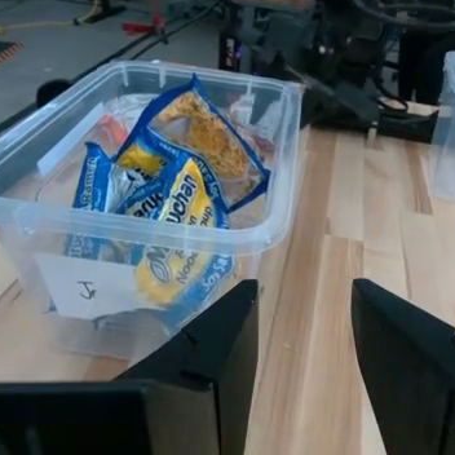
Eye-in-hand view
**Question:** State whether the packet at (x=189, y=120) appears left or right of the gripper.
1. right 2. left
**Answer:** 2

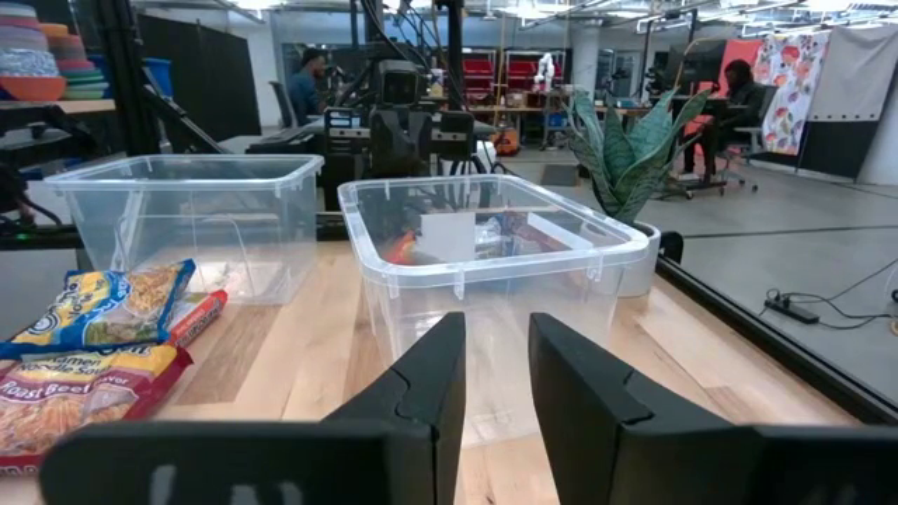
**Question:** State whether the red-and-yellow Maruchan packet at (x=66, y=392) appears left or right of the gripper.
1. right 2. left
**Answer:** 2

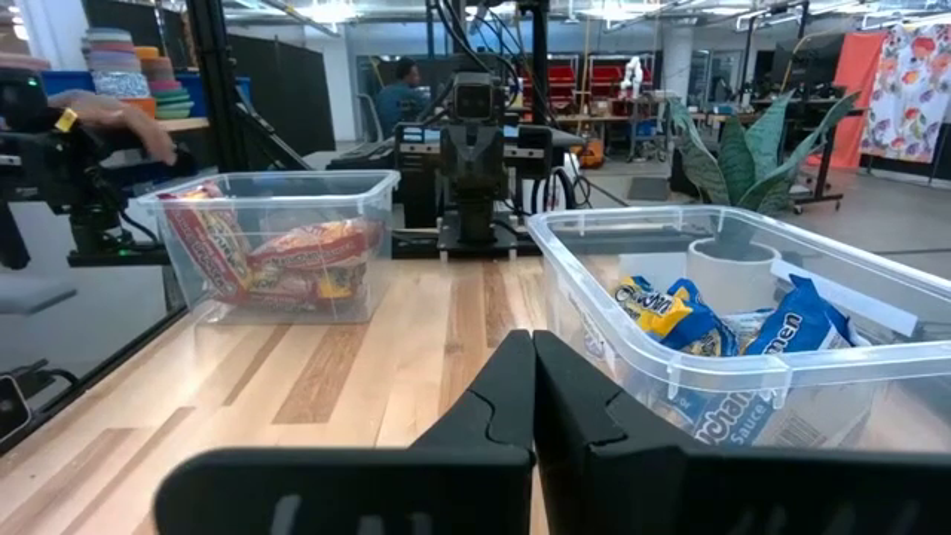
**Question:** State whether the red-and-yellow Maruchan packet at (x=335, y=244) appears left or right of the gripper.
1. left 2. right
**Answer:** 1

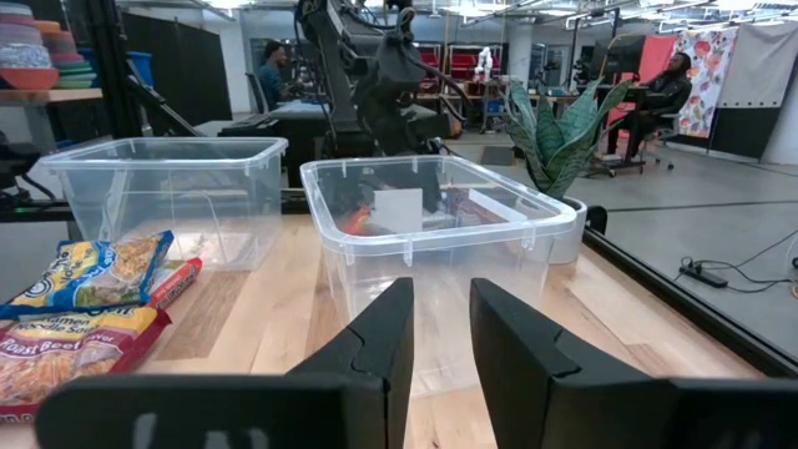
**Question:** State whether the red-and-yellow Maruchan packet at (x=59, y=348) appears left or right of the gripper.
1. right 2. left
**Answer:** 2

